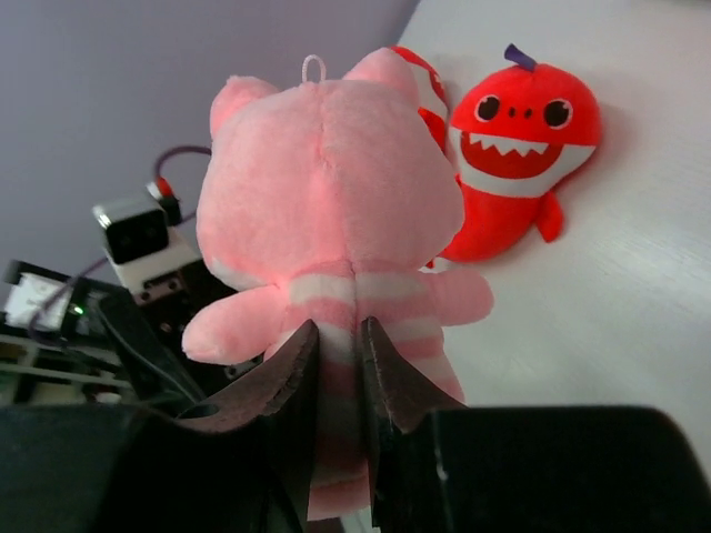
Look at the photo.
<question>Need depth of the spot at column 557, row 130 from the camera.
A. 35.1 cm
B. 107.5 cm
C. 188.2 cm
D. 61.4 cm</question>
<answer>A. 35.1 cm</answer>
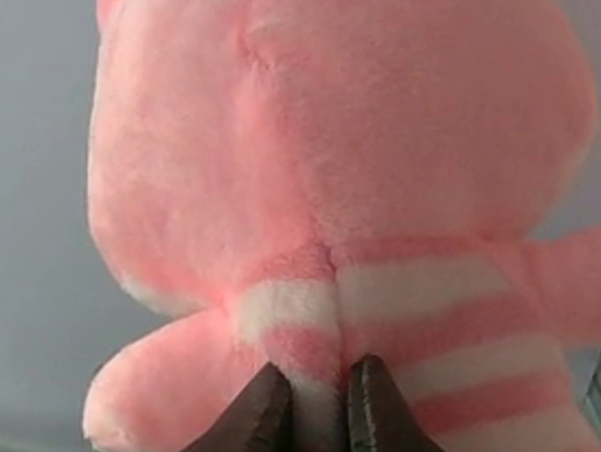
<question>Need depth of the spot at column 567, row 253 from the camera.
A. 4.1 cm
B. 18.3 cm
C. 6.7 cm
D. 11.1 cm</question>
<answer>B. 18.3 cm</answer>
